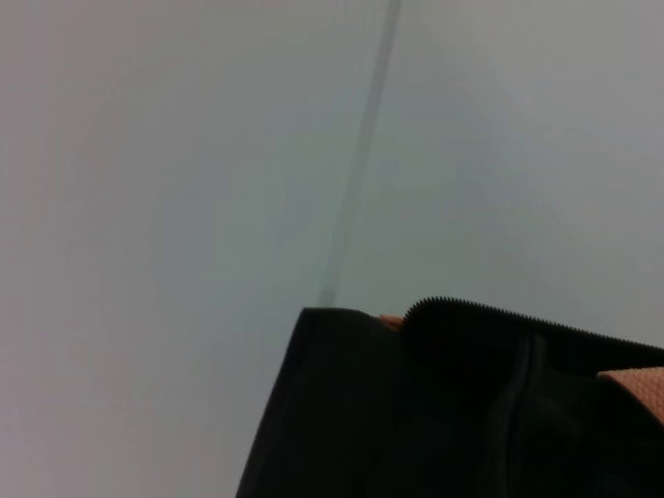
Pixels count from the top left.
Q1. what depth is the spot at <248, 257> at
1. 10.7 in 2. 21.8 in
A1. 2

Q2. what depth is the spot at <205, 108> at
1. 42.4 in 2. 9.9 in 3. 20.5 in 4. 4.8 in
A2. 3

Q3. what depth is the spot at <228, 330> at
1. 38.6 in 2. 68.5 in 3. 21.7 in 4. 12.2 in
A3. 3

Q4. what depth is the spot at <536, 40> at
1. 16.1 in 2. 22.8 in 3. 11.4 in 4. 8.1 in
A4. 2

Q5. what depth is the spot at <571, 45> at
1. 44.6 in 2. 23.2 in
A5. 2

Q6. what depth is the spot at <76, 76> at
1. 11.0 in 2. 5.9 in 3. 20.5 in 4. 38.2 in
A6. 3

